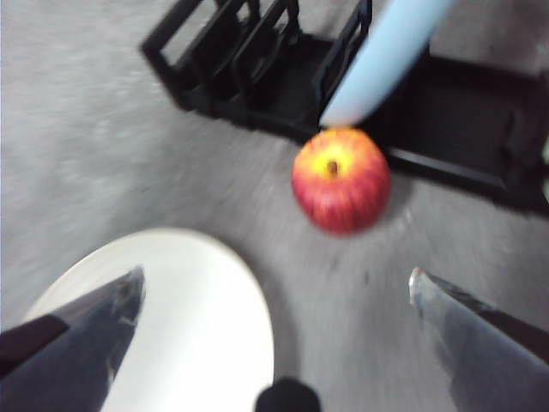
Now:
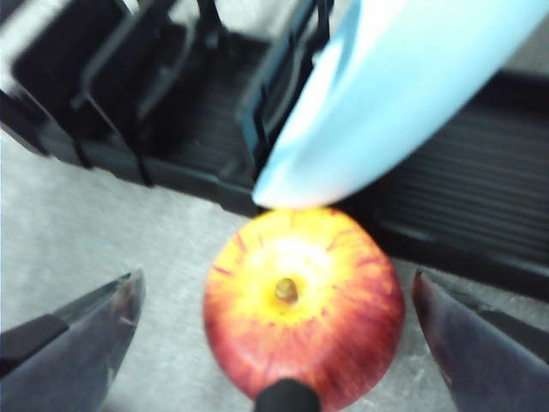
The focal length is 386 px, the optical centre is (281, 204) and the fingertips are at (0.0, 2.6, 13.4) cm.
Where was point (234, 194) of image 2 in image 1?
[302, 134]
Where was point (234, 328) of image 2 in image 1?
[307, 181]
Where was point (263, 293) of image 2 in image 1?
[321, 168]
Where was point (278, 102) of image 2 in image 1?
[334, 78]
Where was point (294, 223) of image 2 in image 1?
[338, 135]
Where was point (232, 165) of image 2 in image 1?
[303, 115]
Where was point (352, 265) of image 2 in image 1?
[364, 155]
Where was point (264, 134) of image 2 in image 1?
[325, 95]
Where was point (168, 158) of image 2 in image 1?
[265, 112]
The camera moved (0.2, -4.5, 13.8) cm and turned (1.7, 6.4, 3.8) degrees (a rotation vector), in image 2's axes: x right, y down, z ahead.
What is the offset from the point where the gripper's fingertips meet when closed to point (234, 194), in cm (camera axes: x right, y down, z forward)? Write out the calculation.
In image 1: (302, 134)
Lens distortion: small
With the camera's turn undone = (302, 134) rotated by (-1.7, -6.4, -3.8) degrees = (255, 146)
Disparity in y = 146 - 194 = -48 px
Pixels from centre = 146 - 204 = -58 px
Depth = (focal length * move down - pixels from centre * move ahead) / disparity = (386 * (-4.5) - (-58) * 13.8) / (-48) = (-1737 - (-800.4)) / (-48) = -936.6 / (-48) = 19.5 cm
Right of the camera = (x - centre x) * depth / focal length = (234 - 281) * 19.5 / 386 = -2.4 cm
Down from the camera = (y - centre y) * depth / focal length = (194 - 204) * 19.5 / 386 = -0.5 cm
From the fingertips = (right, down, depth) - fingertips = (-2.4, -0.5, 19.5) - (0.0, 2.6, 13.4) = (-2.4, -3.1, 6.1) cm
Is that point where the fingertips would close? no
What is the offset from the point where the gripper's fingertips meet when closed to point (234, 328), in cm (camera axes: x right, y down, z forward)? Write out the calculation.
In image 1: (307, 181)
Lens distortion: small
With the camera's turn undone = (307, 181) rotated by (-1.7, -6.4, -3.8) degrees = (263, 192)
Disparity in y = 192 - 328 = -136 px
Pixels from centre = 192 - 204 = -12 px
Depth = (focal length * move down - pixels from centre * move ahead) / disparity = (386 * (-4.5) - (-12) * 13.8) / (-136) = (-1737 - (-165.6)) / (-136) = -1571.4 / (-136) = 11.6 cm
Right of the camera = (x - centre x) * depth / focal length = (234 - 281) * 11.6 / 386 = -1.4 cm
Down from the camera = (y - centre y) * depth / focal length = (328 - 204) * 11.6 / 386 = 3.7 cm
From the fingertips = (right, down, depth) - fingertips = (-1.4, 3.7, 11.6) - (0.0, 2.6, 13.4) = (-1.4, 1.1, -1.8) cm
Is that point where the fingertips would close? yes
